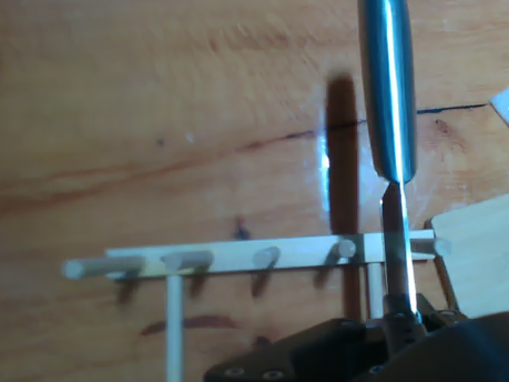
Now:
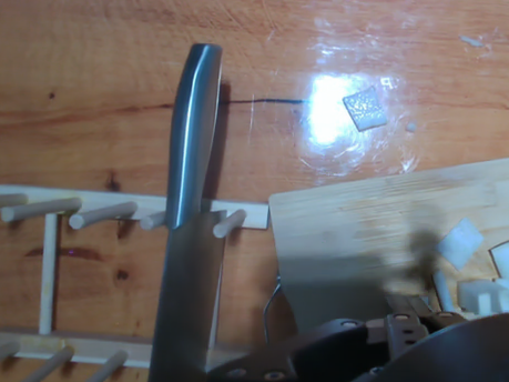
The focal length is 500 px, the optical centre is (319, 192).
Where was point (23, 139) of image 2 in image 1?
[132, 195]
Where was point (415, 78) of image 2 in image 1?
out of view
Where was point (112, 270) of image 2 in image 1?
[249, 338]
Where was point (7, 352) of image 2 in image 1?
out of view
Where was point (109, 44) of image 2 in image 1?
[219, 78]
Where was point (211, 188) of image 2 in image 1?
[355, 221]
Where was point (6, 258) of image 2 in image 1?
[121, 341]
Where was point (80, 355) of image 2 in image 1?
out of view
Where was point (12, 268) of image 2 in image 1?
[130, 352]
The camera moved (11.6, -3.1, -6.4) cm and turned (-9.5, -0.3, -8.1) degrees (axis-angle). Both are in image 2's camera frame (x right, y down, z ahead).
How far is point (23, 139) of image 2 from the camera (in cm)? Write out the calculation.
Same point in image 1: (132, 195)
Lens distortion: small
With the camera's turn undone = (132, 195) rotated by (9.5, 0.3, 8.1) degrees = (139, 85)
Shift in x = 139 - 23 = 116 px
Pixels from centre = 139 - 319 = -180 px
Depth = (focal length * move right - pixels from centre * move ahead) / shift = (500 * 11.6 - (-180) * (-6.4)) / 116 = (5800 - 1152) / 116 = 4648 / 116 = 40.1 cm
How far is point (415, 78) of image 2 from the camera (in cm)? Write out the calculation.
Same point in image 1: out of view, so can't triangulate
Depth ≈ 41.3 cm
